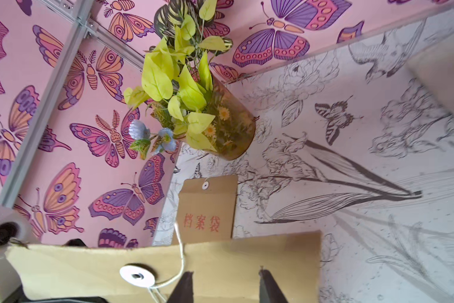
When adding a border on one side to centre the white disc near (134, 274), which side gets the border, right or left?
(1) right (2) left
2
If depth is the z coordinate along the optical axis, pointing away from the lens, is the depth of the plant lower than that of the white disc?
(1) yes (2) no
2
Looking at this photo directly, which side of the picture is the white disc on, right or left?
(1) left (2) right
1
